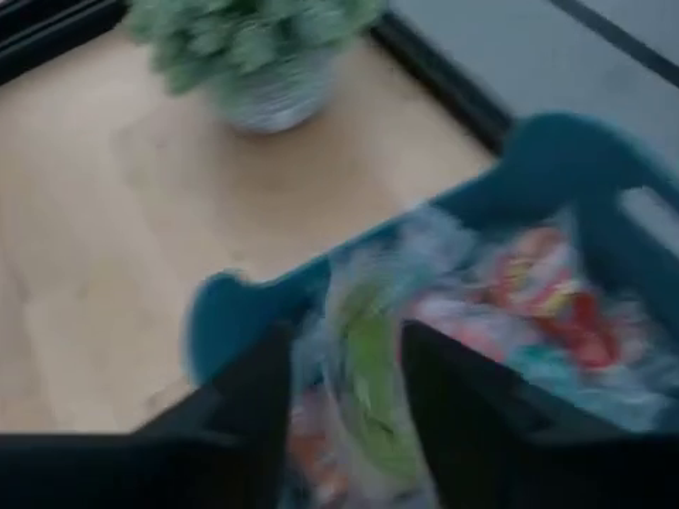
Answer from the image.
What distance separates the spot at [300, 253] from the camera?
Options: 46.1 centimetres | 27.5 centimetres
27.5 centimetres
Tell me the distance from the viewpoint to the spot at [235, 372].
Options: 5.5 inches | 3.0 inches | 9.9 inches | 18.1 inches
3.0 inches
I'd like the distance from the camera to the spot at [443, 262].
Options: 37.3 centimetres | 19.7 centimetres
19.7 centimetres
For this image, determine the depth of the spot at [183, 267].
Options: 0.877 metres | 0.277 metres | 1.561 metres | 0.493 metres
0.277 metres
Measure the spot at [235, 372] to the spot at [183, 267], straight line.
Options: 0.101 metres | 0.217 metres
0.217 metres
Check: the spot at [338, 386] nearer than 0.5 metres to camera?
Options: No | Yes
Yes
